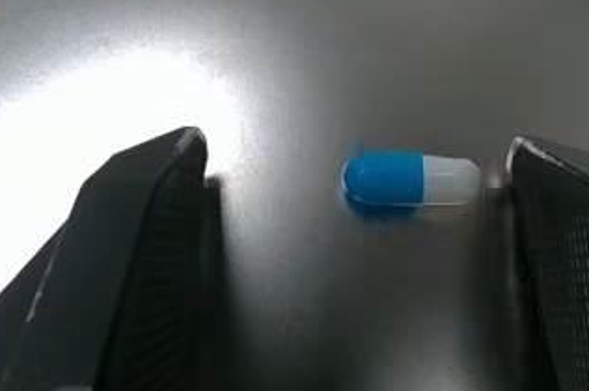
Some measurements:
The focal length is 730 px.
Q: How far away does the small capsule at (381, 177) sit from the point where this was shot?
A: 10.2 cm
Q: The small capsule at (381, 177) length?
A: 2.0 cm
